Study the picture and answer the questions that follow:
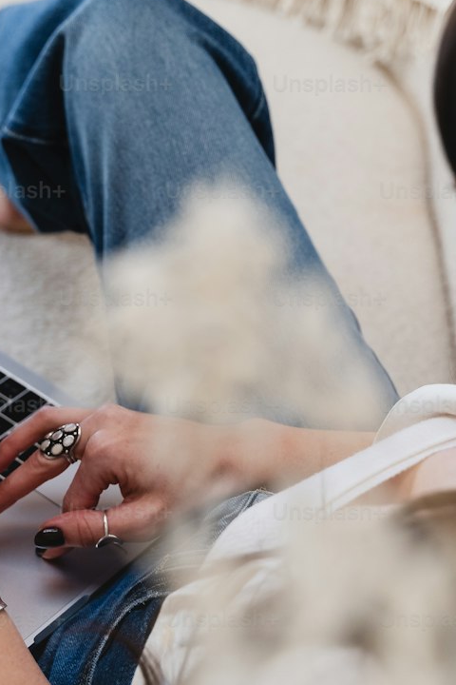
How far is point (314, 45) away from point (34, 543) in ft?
2.34

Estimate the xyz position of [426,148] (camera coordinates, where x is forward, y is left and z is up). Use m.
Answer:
(1.17, -0.21, 0.20)

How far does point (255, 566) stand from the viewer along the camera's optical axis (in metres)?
0.62

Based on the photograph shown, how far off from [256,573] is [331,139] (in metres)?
0.63

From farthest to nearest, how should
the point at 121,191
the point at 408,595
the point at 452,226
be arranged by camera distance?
the point at 452,226, the point at 121,191, the point at 408,595

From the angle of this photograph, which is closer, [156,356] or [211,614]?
[211,614]

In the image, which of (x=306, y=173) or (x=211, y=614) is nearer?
(x=211, y=614)

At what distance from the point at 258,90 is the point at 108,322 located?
0.80ft

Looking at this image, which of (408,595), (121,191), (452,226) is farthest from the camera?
(452,226)

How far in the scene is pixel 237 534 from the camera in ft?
2.13

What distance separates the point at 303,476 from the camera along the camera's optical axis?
768 millimetres

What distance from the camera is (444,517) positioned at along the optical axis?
593mm

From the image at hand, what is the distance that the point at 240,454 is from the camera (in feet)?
2.52

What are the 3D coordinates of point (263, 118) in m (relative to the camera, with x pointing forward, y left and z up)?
(0.99, -0.03, 0.20)

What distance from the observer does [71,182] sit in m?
0.98

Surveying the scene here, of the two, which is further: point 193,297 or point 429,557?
point 193,297

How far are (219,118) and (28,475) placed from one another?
33 cm

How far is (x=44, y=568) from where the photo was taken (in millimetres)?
759

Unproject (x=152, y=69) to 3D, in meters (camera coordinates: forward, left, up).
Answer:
(0.89, 0.06, 0.22)

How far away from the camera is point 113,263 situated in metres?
0.89

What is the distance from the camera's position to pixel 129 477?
0.75m

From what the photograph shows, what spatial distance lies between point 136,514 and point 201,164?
28 centimetres

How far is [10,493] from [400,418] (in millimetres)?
261
